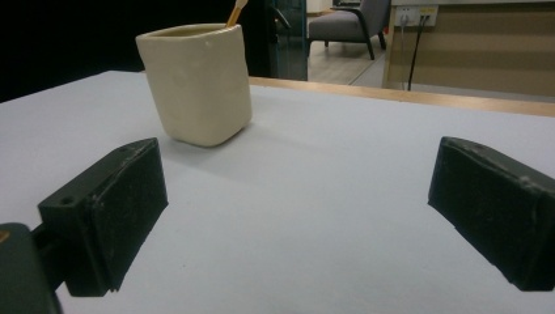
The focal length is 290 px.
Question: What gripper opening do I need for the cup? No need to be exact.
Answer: Around 10 centimeters across.

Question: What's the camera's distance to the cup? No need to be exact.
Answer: Close to 25 centimeters.

